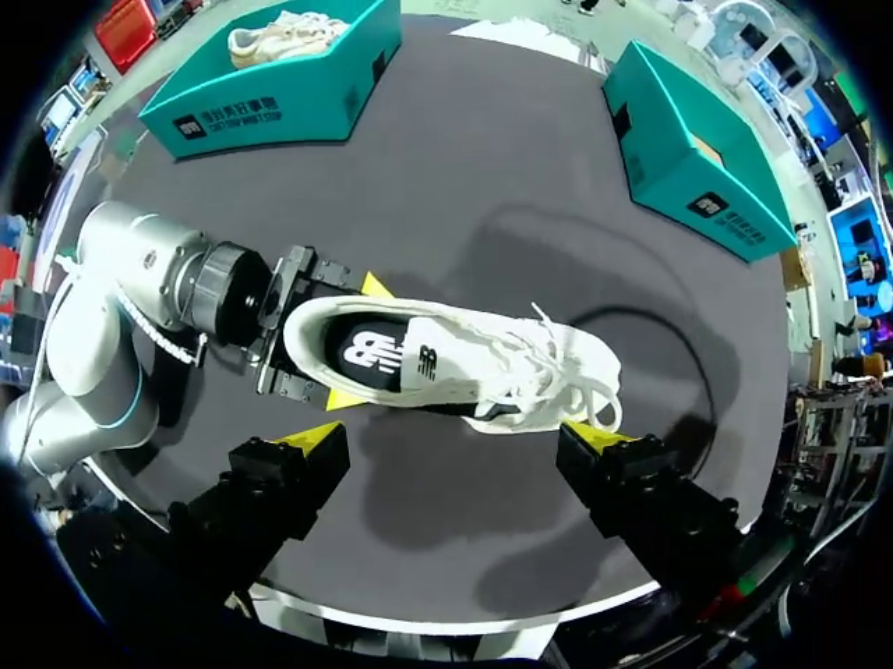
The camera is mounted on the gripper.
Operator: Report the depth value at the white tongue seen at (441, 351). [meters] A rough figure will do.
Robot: 0.19 m
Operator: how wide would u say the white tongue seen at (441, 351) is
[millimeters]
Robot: 38 mm
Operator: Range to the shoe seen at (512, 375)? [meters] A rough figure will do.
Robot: 0.20 m
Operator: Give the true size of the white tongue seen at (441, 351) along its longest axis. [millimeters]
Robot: 57 mm
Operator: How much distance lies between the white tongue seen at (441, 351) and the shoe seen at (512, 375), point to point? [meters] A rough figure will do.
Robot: 0.05 m
